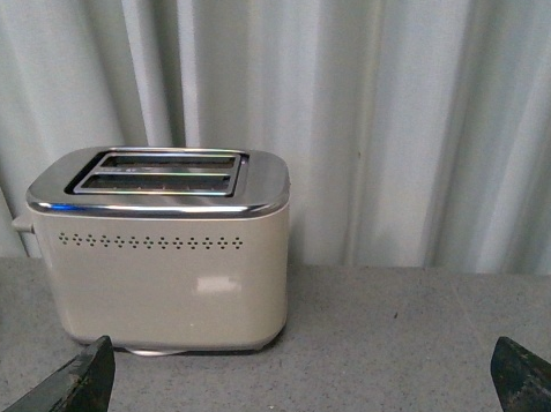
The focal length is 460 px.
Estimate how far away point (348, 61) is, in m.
0.55
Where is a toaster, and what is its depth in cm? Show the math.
Position in the image: (164, 240)
Edges: (39, 247), (287, 253)
Apparent size = sqrt((287 - 39)**2 + (253 - 247)**2) = 248 px
Real size ~ 23.9 cm
Distance from the camera = focal length * real size / apparent size = 460 * 23.9 / 248 = 44.3 cm
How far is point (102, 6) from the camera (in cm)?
52.4
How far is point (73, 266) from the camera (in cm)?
43.8
